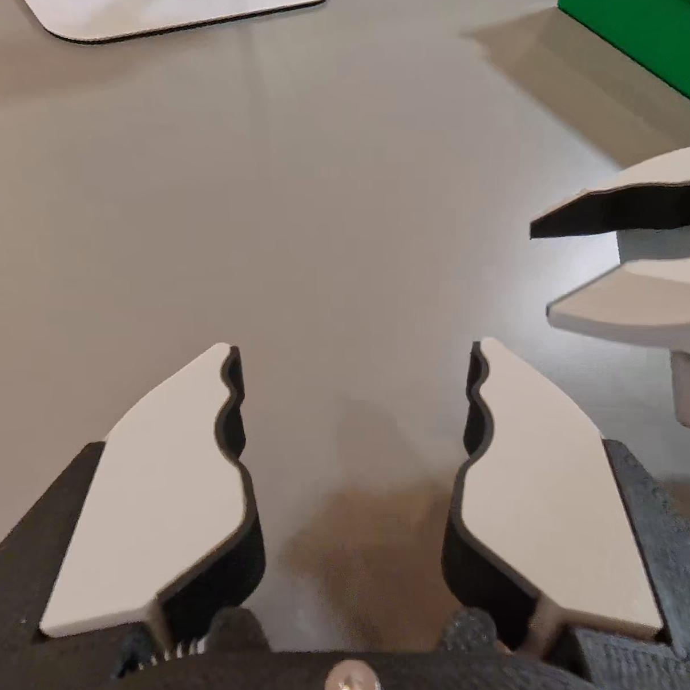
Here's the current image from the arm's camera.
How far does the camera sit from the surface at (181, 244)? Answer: About 9.7 inches from the camera.
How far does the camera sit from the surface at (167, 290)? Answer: About 9.0 inches from the camera.
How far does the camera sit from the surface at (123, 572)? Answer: About 2.5 inches from the camera.
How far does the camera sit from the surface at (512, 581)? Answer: About 2.4 inches from the camera.
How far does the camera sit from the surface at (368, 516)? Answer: About 7.0 inches from the camera.
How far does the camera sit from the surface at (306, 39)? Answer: About 14.6 inches from the camera.
